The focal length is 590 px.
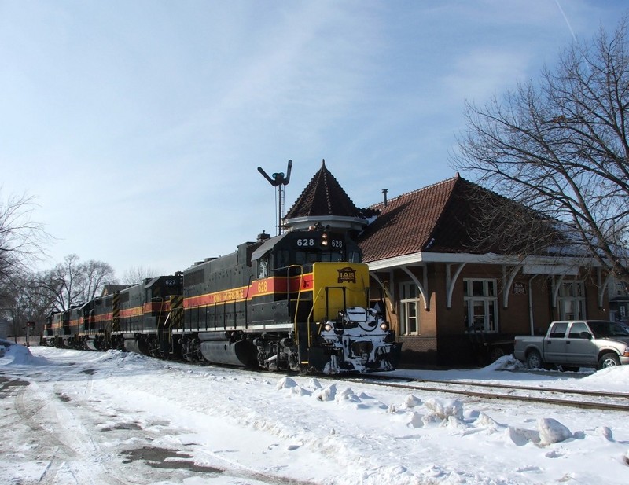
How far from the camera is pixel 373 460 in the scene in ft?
20.3

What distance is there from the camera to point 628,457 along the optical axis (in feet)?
18.1

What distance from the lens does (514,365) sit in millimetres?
17656

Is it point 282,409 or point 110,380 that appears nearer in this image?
point 282,409

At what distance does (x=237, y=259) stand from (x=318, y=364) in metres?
6.31

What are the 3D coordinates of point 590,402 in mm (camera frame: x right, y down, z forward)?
(4475, 2597, 9516)

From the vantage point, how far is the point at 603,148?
593 inches

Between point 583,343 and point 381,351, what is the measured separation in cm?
611

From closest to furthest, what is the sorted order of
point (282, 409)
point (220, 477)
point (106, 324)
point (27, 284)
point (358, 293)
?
point (220, 477) < point (282, 409) < point (358, 293) < point (27, 284) < point (106, 324)

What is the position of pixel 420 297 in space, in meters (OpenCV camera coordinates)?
(3.78, 1.97, 20.98)

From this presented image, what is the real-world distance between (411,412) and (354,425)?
2.69 ft

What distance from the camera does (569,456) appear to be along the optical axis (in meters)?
5.79

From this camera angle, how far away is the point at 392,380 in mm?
14805

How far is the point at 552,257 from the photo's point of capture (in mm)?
19516

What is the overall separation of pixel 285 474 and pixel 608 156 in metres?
12.5

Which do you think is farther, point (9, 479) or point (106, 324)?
point (106, 324)

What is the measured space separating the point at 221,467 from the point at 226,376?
869 centimetres

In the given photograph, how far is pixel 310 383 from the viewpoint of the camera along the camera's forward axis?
1190cm

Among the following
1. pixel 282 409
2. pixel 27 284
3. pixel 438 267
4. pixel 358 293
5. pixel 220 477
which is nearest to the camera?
pixel 220 477

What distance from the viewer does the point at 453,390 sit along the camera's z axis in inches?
465

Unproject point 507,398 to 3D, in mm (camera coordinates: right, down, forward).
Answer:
(3405, 2760, 10367)

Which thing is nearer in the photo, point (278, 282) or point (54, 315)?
point (278, 282)

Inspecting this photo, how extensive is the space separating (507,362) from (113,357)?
17.2 meters
